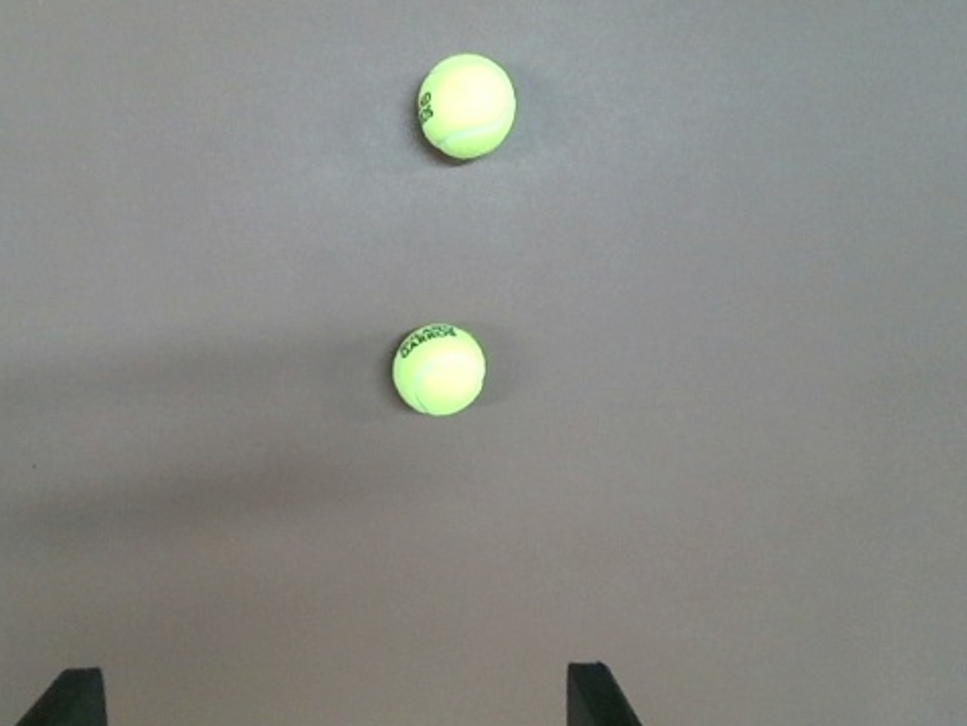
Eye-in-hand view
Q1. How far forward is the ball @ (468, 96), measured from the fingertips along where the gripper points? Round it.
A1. 39 cm.

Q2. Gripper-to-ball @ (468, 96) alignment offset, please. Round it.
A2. 7 cm to the right and 22 cm up.

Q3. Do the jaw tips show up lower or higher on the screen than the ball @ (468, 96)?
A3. Lower.

